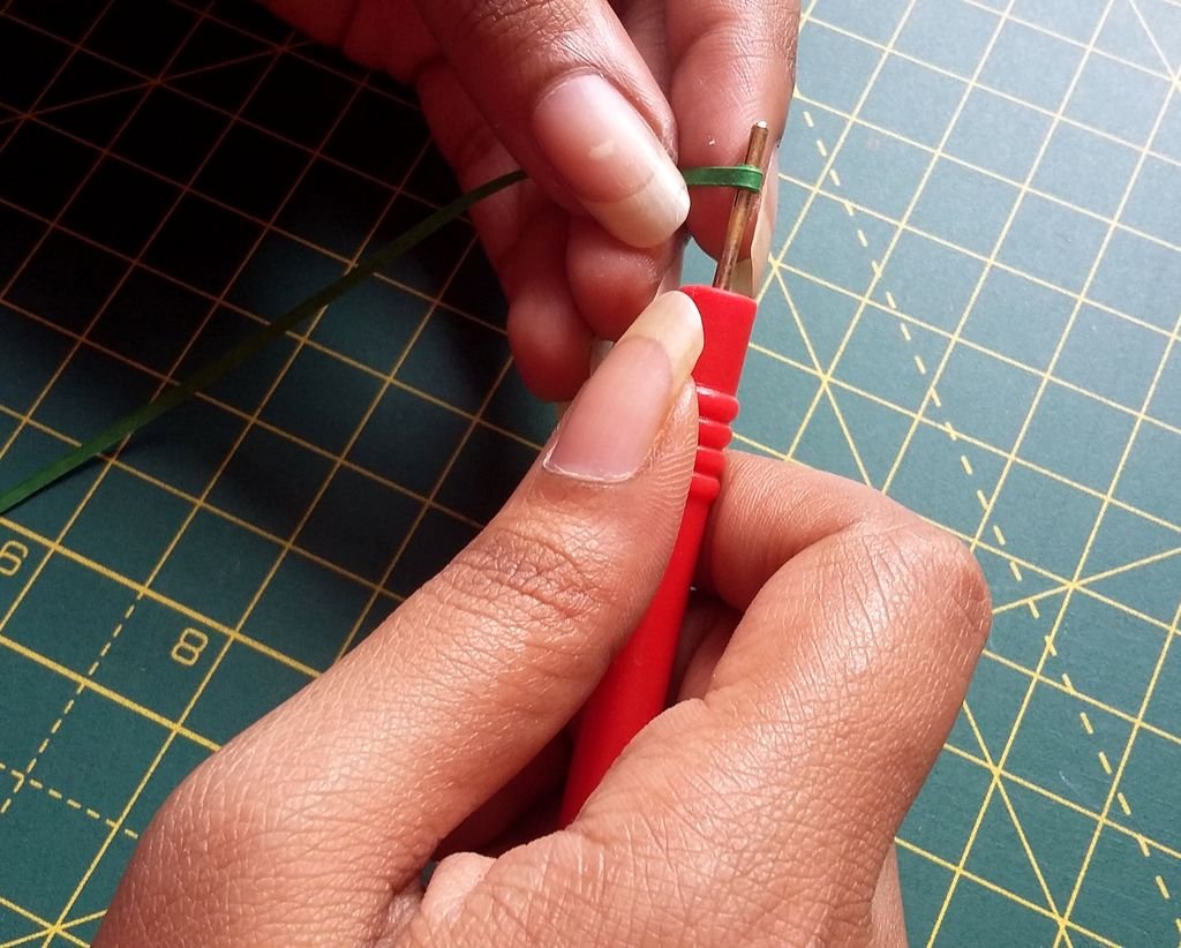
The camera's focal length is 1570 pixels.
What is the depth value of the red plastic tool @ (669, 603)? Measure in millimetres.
132 mm

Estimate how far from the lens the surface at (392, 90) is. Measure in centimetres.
18.2 cm

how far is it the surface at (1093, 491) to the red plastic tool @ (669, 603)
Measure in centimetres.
6.1 cm

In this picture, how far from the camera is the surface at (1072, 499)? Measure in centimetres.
16.9 cm

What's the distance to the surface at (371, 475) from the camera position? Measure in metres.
0.167 m

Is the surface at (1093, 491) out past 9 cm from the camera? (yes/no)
yes

